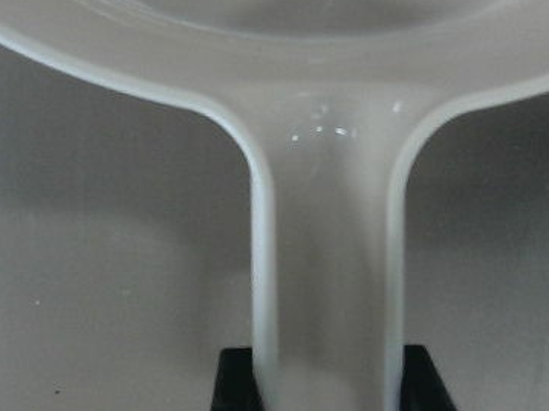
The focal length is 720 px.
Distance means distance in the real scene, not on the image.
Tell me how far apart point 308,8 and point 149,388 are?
0.131 metres

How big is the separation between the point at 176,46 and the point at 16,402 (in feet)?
0.436

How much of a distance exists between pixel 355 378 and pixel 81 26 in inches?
4.12

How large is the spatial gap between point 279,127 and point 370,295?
0.040 meters

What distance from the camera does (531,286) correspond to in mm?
229

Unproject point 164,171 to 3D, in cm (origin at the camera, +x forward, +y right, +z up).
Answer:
(21.4, -3.3, 1.0)

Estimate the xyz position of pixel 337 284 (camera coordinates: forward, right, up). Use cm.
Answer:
(15.0, 1.3, -1.7)

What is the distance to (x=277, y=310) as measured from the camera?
5.85 inches

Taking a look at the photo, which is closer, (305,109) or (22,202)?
(305,109)

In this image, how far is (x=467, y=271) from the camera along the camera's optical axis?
0.744ft

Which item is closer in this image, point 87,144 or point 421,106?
point 421,106

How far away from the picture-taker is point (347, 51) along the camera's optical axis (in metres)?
0.196

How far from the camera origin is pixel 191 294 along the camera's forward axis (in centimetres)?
22.6

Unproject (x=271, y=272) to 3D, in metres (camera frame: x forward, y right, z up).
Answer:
(0.148, -0.001, -0.014)

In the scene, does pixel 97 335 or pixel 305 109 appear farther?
pixel 97 335

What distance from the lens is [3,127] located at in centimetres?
20.9

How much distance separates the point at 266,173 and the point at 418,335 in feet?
0.361

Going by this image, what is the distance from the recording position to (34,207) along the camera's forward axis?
0.709ft

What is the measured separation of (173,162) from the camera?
21.3 centimetres

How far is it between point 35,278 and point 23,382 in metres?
0.037

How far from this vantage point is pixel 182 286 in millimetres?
225
